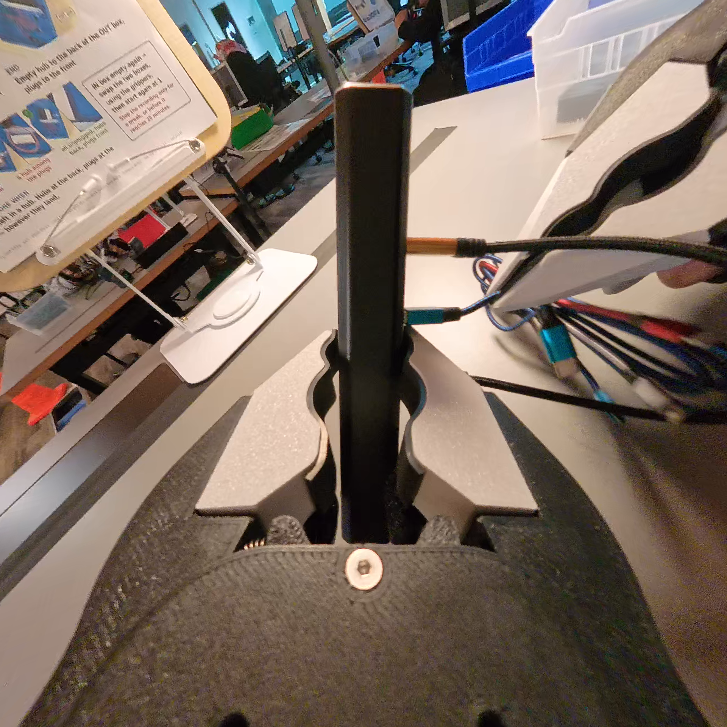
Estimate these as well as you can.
which nearer the spot at [558, 412] or the spot at [370, 255] = The spot at [370, 255].
the spot at [11, 574] depth value = 28.9 centimetres.
less depth (the spot at [439, 500] vs the spot at [145, 124]) = The spot at [439, 500].
Euclidean distance the spot at [558, 412] to the spot at [370, 255] = 15.8 centimetres.
range to the spot at [141, 6] = 31.1 centimetres.
straight-line distance the spot at [439, 500] to the spot at [141, 6] = 52.4 centimetres.
the spot at [11, 574]–the spot at [715, 35] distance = 58.2 centimetres.
the spot at [715, 35] camera depth = 10.6 centimetres.
